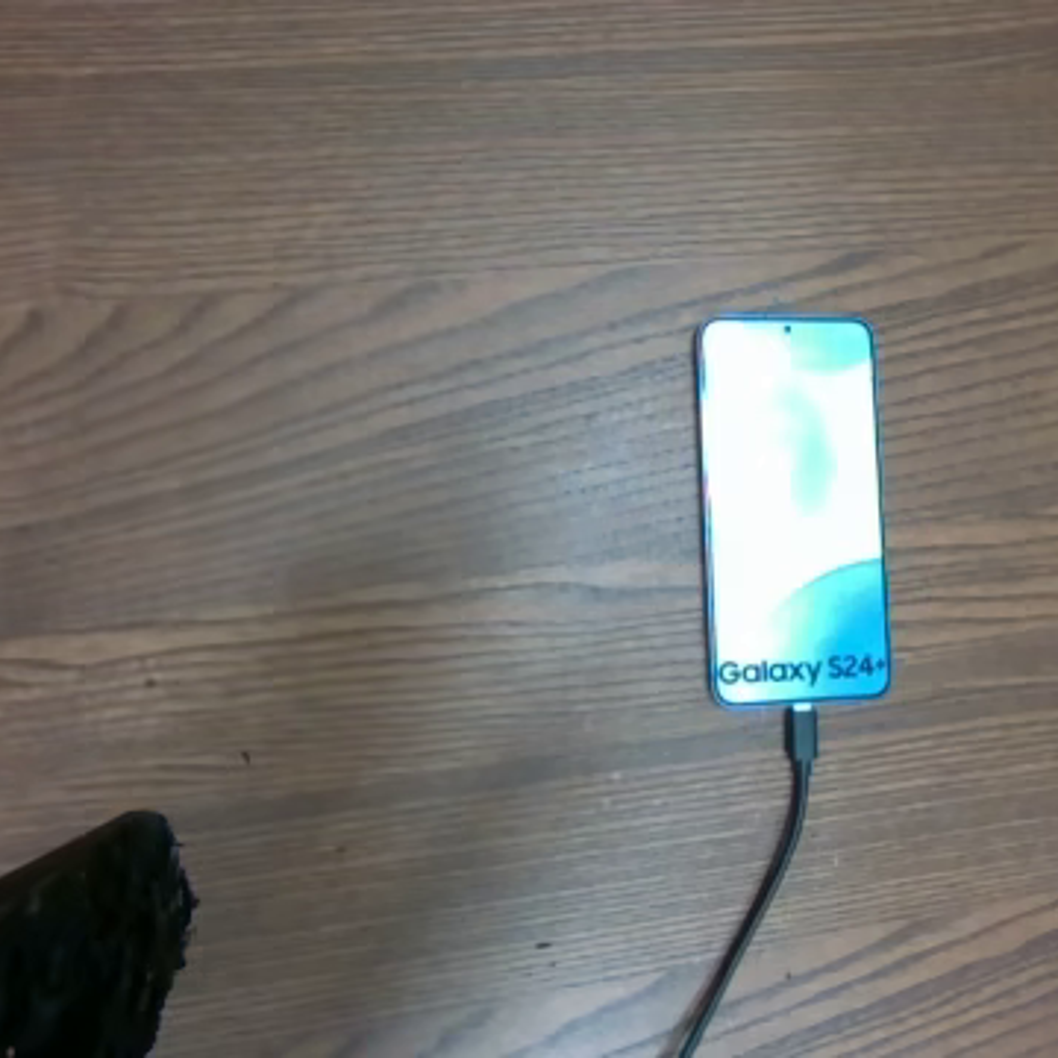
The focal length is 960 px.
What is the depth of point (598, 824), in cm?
38.1
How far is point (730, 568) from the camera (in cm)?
38.9
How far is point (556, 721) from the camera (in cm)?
38.1
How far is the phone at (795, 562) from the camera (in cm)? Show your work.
Real size ≈ 15.8 cm
Opposite edges: (785, 319), (801, 700)
Apparent size = √((801 − 785)² + (700 − 319)²) = 381 px
Depth = focal length × real size / apparent size = 960 × 15.8 / 381 = 39.8 cm
